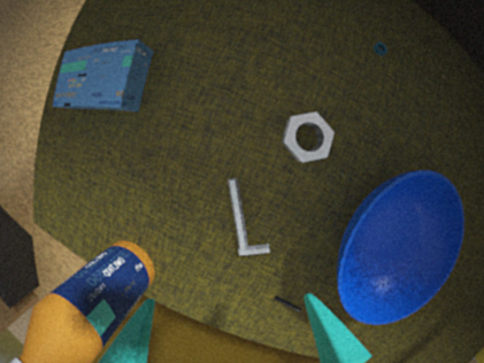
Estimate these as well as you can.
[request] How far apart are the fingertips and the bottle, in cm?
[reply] 11.9 cm
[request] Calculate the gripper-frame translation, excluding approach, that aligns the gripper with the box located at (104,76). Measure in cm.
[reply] left by 11.3 cm; up by 14.0 cm
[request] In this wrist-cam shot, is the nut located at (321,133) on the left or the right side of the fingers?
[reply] right
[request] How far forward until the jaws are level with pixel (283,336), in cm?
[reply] 5.1 cm
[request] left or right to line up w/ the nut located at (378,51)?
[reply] right
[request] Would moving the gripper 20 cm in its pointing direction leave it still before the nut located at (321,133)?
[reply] no
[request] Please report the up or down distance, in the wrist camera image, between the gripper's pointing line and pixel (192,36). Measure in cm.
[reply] up by 17.6 cm
